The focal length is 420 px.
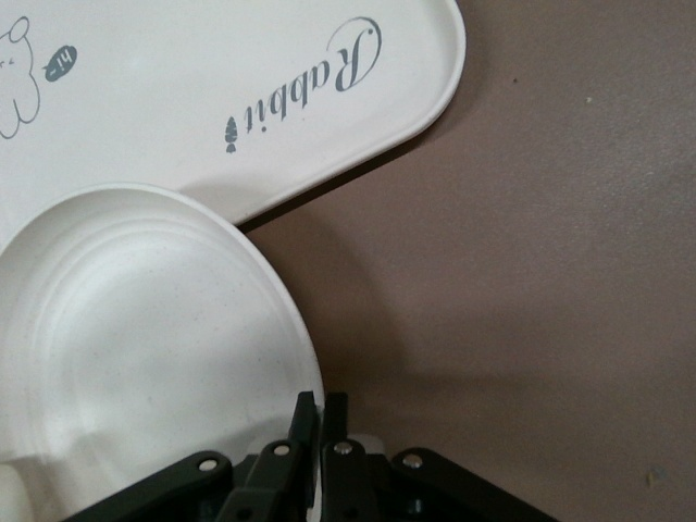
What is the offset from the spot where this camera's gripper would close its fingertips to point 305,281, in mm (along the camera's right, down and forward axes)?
(-9, -52, 16)

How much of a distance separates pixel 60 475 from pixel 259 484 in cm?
15.4

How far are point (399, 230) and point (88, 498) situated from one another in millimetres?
185

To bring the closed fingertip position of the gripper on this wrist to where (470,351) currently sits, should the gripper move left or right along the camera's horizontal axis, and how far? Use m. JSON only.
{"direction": "right", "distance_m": 0.055}

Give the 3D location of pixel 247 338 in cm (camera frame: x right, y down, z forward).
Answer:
(-4.0, 3.0, 16.4)

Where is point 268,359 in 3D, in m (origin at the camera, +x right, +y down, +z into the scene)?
(-0.032, 0.037, 0.162)

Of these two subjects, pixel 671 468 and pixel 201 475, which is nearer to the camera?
pixel 201 475

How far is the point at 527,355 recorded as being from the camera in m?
0.148

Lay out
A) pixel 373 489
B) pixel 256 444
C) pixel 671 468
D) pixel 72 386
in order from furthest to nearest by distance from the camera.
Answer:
1. pixel 72 386
2. pixel 256 444
3. pixel 671 468
4. pixel 373 489

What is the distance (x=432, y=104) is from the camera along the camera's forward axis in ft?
0.514

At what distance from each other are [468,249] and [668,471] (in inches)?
3.72

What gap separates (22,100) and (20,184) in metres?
0.048

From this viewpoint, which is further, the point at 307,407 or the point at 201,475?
the point at 307,407

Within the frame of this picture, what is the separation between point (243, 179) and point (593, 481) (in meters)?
0.175

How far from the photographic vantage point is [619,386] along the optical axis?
0.138 metres

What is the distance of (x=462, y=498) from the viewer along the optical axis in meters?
0.094

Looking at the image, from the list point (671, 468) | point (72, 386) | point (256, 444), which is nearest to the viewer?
point (671, 468)

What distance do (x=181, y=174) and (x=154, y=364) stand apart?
0.087 metres

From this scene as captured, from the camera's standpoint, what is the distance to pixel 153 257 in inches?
6.80

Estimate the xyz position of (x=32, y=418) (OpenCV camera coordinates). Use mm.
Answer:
(-150, 73, 196)

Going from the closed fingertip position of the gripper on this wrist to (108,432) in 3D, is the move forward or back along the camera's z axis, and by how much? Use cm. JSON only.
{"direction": "forward", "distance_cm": 2.7}

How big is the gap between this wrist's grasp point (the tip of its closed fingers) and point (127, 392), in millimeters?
91

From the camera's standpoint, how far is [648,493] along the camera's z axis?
0.441 ft

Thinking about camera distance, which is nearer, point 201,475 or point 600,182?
point 201,475

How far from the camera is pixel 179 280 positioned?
17.1 centimetres

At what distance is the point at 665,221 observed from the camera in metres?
0.134

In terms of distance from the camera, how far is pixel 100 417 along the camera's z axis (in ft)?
0.631
